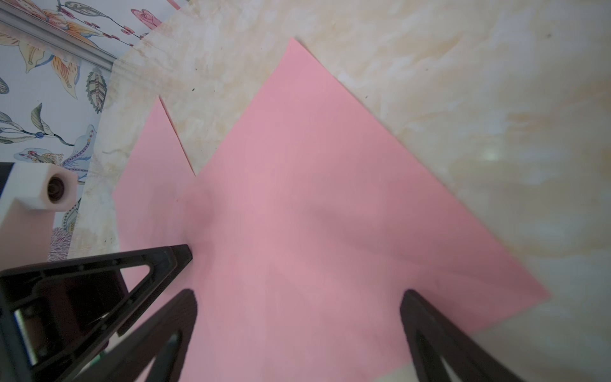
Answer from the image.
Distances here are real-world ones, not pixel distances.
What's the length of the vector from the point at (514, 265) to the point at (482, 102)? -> Approx. 2.4 in.
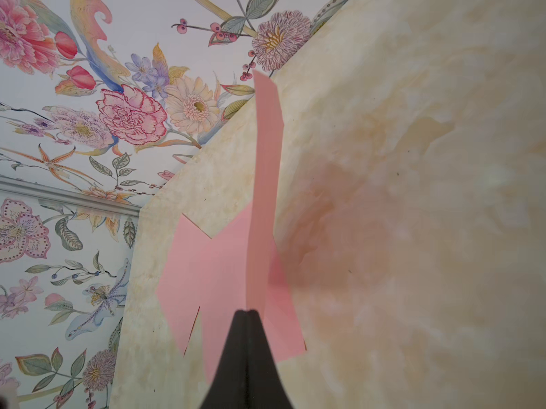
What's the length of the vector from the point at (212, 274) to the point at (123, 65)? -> Approx. 13.7 in.
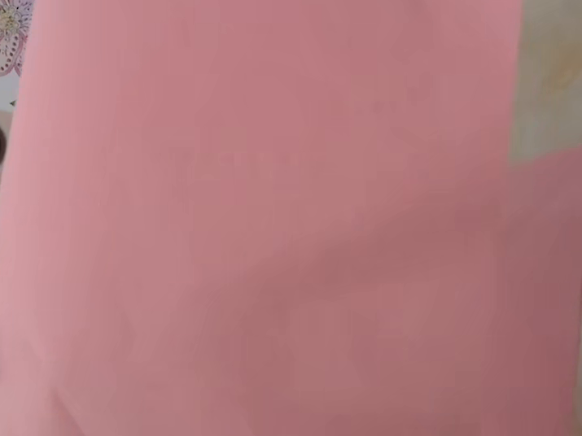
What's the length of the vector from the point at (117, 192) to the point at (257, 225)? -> Approx. 1.4 in.
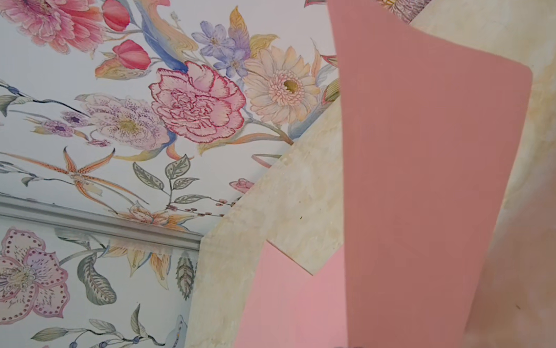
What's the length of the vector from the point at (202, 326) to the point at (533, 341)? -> Approx. 24.9 in.
